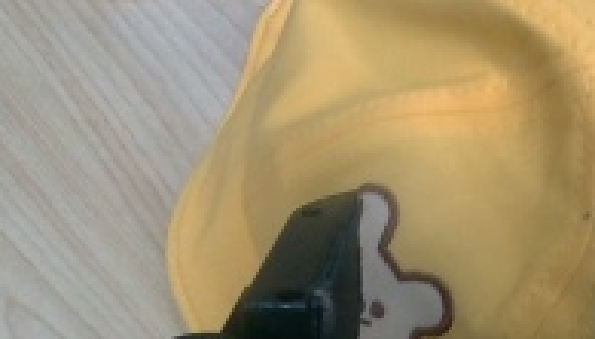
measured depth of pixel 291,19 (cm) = 19.8
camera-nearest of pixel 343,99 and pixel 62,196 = pixel 343,99
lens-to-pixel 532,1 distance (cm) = 13.6
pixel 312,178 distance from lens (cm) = 16.9
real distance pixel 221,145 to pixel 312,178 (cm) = 7.6
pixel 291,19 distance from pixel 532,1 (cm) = 8.0
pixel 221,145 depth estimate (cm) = 23.9
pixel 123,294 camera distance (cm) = 23.1
